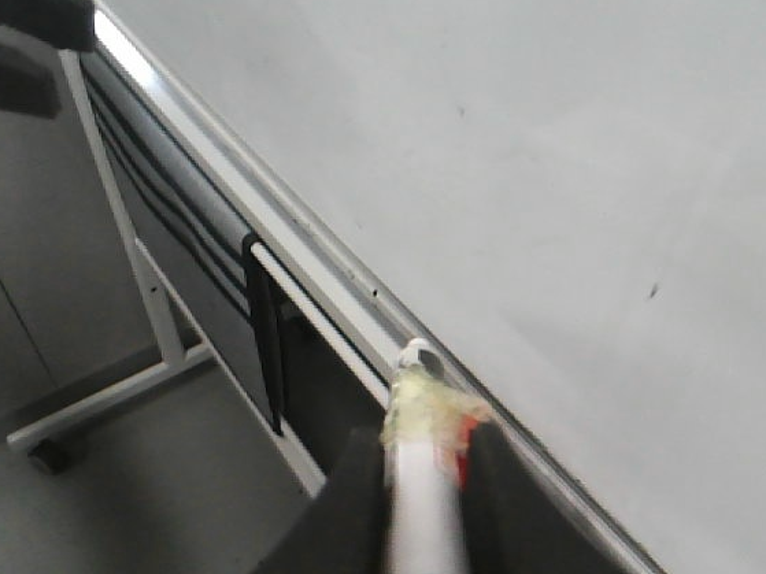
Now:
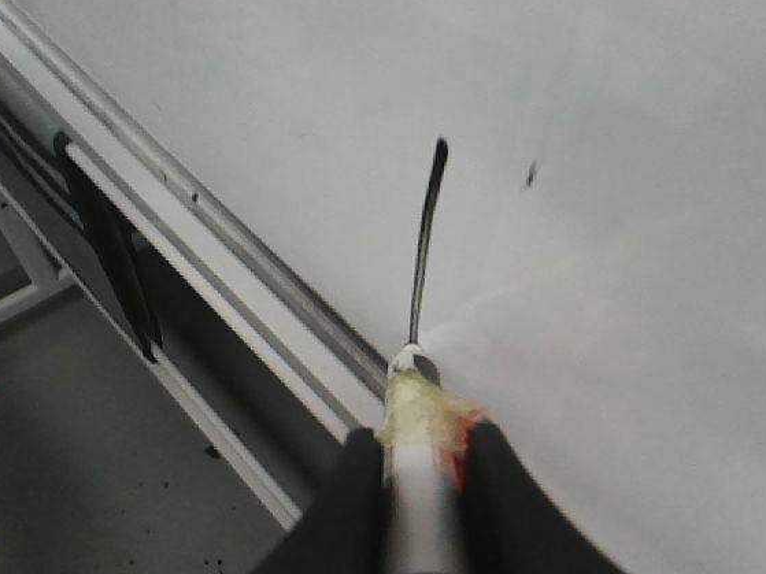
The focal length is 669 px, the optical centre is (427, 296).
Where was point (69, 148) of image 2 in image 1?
[254, 249]
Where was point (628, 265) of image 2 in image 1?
[720, 352]
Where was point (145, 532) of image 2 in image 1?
out of view
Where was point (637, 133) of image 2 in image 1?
[727, 269]
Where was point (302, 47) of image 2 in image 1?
[493, 198]
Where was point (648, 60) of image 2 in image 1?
[734, 229]
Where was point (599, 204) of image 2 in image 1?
[701, 311]
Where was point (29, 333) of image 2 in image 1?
[153, 405]
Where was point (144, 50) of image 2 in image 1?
[359, 187]
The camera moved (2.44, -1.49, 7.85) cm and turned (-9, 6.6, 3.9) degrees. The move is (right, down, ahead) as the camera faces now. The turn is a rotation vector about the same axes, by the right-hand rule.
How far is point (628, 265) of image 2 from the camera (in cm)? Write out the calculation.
Same point in image 1: (720, 352)
Lens distortion: small
Corrected for the turn = (720, 352) rotated by (9, -6.6, -3.9) degrees = (632, 230)
Disparity in y = 230 − 265 = -35 px
Pixels from centre = 230 − 296 = -66 px
Depth = (focal length × move down − pixels from centre × move ahead) / disparity = (669 × (-1.49) − (-66) × 7.85) / (-35) = (-996.81 − (-518.1)) / (-35) = -478.71 / (-35) = 13.7 cm
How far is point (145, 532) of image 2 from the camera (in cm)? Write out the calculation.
Same point in image 1: out of view, so can't triangulate
Depth by eye ≈ 102.6 cm
